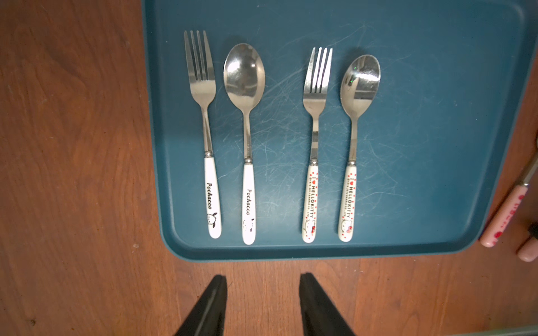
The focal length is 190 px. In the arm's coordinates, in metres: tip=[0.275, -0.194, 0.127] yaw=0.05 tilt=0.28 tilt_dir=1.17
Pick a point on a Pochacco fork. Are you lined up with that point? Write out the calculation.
Pochacco fork: pixel (203, 116)
Going straight down, the gripper lands at: (253, 201)
Error right in the picture: about -0.045 m
Error up in the picture: about 0.077 m
Picture right, in the arm's axes = (cos(yaw), sin(yaw)) = (cos(0.05), sin(0.05)) = (0.999, 0.050)
Picture up, in the arm's axes = (-sin(yaw), cos(yaw)) = (-0.050, 0.999)
Move = error right * picture right + error up * picture up = -0.045 * (0.999, 0.050) + 0.077 * (-0.050, 0.999) = (-0.049, 0.075) m
New position = tip + move = (0.275, -0.194) + (-0.049, 0.075) = (0.226, -0.119) m
Distance to move = sqrt((-0.049)^2 + 0.075^2) = 0.090 m
Lined up (within 0.02 m)? 0.090 >= 0.02, so no
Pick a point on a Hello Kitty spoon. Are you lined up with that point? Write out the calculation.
Hello Kitty spoon: pixel (353, 116)
Going straight down, the gripper lands at: (253, 201)
Error right in the picture: about 0.104 m
Error up in the picture: about 0.077 m
Picture right, in the arm's axes = (cos(yaw), sin(yaw)) = (cos(0.05), sin(0.05)) = (0.999, 0.050)
Picture up, in the arm's axes = (-sin(yaw), cos(yaw)) = (-0.050, 0.999)
Move = error right * picture right + error up * picture up = 0.104 * (0.999, 0.050) + 0.077 * (-0.050, 0.999) = (0.100, 0.082) m
New position = tip + move = (0.275, -0.194) + (0.100, 0.082) = (0.375, -0.112) m
Distance to move = sqrt(0.100^2 + 0.082^2) = 0.129 m
Lined up (within 0.02 m)? 0.129 >= 0.02, so no
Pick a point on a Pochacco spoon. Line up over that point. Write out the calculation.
Pochacco spoon: pixel (246, 116)
Going straight down, the gripper lands at: (253, 201)
Error right in the picture: about -0.005 m
Error up in the picture: about 0.077 m
Picture right, in the arm's axes = (cos(yaw), sin(yaw)) = (cos(0.05), sin(0.05)) = (0.999, 0.050)
Picture up, in the arm's axes = (-sin(yaw), cos(yaw)) = (-0.050, 0.999)
Move = error right * picture right + error up * picture up = -0.005 * (0.999, 0.050) + 0.077 * (-0.050, 0.999) = (-0.009, 0.077) m
New position = tip + move = (0.275, -0.194) + (-0.009, 0.077) = (0.266, -0.117) m
Distance to move = sqrt((-0.009)^2 + 0.077^2) = 0.078 m
Already lined up (within 0.02 m)? 0.078 >= 0.02, so no
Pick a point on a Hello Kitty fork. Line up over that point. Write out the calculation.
Hello Kitty fork: pixel (316, 116)
Going straight down, the gripper lands at: (253, 201)
Error right in the picture: about 0.065 m
Error up in the picture: about 0.077 m
Picture right, in the arm's axes = (cos(yaw), sin(yaw)) = (cos(0.05), sin(0.05)) = (0.999, 0.050)
Picture up, in the arm's axes = (-sin(yaw), cos(yaw)) = (-0.050, 0.999)
Move = error right * picture right + error up * picture up = 0.065 * (0.999, 0.050) + 0.077 * (-0.050, 0.999) = (0.061, 0.080) m
New position = tip + move = (0.275, -0.194) + (0.061, 0.080) = (0.336, -0.114) m
Distance to move = sqrt(0.061^2 + 0.080^2) = 0.101 m
Already lined up (within 0.02 m)? 0.101 >= 0.02, so no
